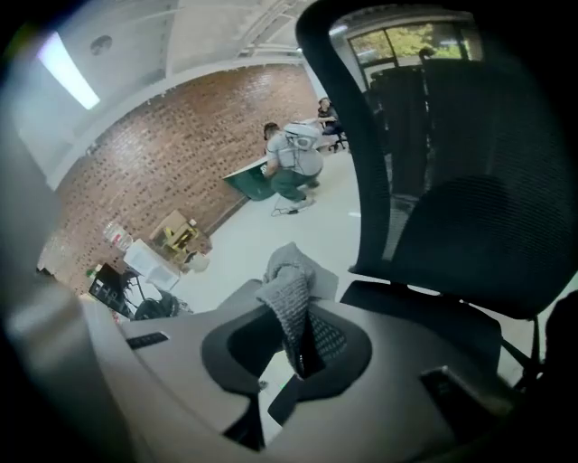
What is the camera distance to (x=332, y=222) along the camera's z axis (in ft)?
4.529

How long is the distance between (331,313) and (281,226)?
1.583 meters

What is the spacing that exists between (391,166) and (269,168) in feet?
5.259

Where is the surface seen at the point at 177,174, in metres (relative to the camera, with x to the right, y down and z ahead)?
(-1.770, -0.876, 1.692)

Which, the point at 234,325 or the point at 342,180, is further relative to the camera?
the point at 342,180

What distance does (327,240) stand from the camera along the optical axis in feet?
4.076

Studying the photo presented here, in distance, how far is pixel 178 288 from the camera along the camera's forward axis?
1545mm

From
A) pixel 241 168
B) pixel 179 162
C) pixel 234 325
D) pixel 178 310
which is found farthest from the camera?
pixel 241 168

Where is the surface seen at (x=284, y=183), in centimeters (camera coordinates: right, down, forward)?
(-7.2, -57.0, 157.8)

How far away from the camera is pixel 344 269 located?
0.978 meters

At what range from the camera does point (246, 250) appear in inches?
62.12

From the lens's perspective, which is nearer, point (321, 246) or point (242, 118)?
point (321, 246)

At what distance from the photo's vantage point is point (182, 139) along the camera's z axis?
1597 millimetres

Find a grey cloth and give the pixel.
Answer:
(287, 290)

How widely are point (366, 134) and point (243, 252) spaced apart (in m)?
1.609

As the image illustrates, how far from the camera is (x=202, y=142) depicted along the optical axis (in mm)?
1815

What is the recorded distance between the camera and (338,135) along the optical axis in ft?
9.237

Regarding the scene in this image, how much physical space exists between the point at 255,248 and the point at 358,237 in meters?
1.094
